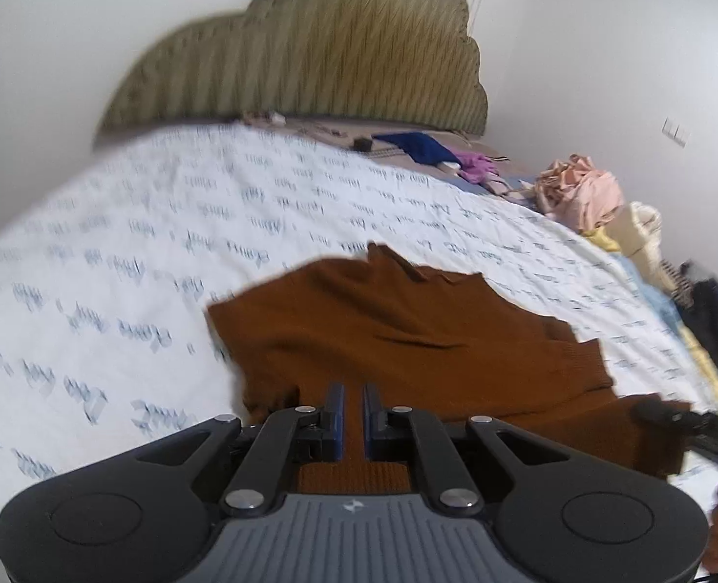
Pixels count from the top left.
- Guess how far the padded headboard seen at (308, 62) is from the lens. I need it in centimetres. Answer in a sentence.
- From the lens, the padded headboard seen at (308, 62) is about 102.3 centimetres away.
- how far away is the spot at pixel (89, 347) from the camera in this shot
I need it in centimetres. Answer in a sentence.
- The spot at pixel (89, 347) is at a depth of 22.1 centimetres.
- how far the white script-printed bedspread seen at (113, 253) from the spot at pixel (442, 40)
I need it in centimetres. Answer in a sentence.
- As the crow flies, the white script-printed bedspread seen at (113, 253) to the spot at pixel (442, 40) is 167.8 centimetres.
